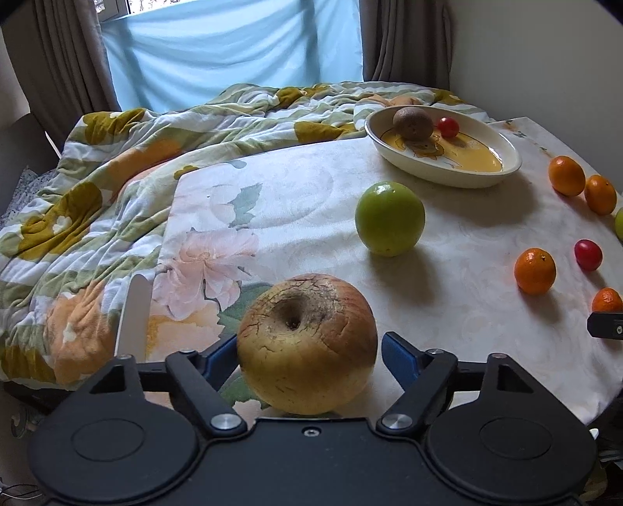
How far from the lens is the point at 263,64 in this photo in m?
1.17

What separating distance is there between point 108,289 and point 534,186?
0.71m

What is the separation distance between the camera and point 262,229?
0.819 ft

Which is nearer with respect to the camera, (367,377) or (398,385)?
(367,377)

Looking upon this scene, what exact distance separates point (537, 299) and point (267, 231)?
233mm

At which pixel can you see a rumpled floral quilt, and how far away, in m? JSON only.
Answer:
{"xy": [78, 218], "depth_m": 0.621}

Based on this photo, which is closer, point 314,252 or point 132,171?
point 314,252

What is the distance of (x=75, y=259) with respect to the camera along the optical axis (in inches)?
20.92

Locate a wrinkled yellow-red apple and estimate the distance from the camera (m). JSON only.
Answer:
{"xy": [308, 343], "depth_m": 0.112}

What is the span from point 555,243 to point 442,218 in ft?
0.42

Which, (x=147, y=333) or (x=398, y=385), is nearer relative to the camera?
(x=398, y=385)

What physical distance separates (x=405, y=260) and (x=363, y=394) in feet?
0.35

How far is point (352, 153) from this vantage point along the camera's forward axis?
12.81 inches

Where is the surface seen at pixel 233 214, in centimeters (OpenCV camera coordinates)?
(-7.5, -5.5, 26.8)

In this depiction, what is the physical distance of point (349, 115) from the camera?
2.672 ft

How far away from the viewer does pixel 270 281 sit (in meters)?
0.21

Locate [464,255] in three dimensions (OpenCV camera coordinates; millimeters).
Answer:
(124, -14, 213)

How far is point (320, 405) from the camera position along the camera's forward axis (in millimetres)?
115

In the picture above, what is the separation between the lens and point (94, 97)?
34.31 inches
